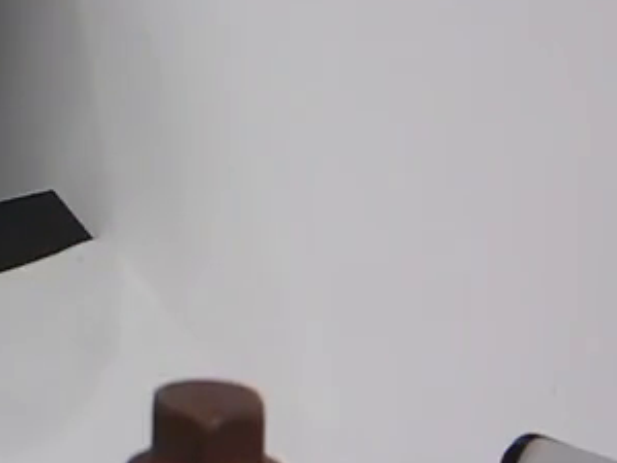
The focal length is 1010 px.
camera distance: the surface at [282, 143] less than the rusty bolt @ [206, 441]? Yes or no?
No.

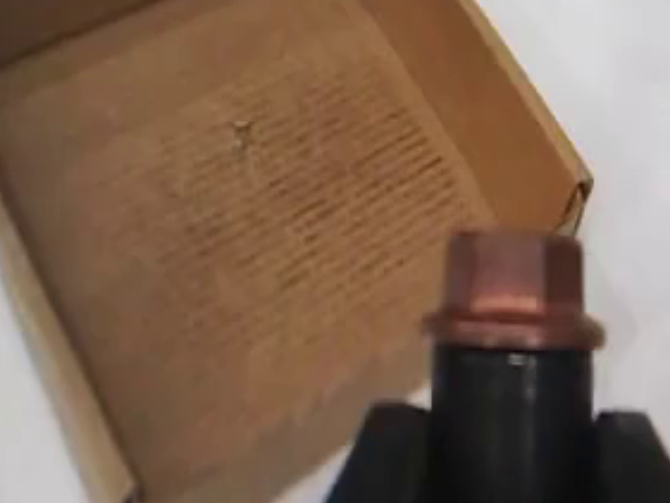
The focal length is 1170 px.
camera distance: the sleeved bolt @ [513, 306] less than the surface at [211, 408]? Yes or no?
Yes.

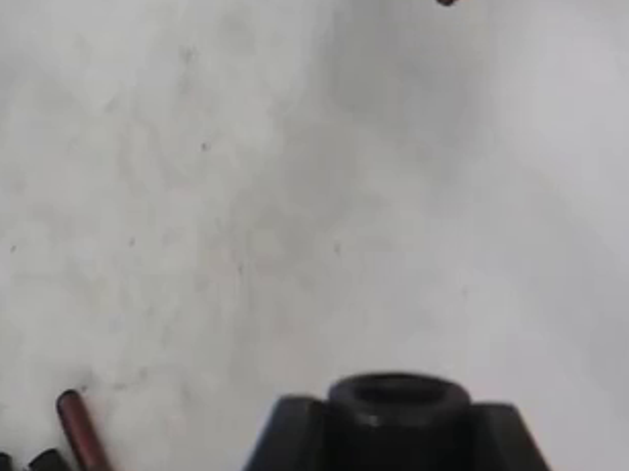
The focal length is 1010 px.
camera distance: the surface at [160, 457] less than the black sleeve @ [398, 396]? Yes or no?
No.

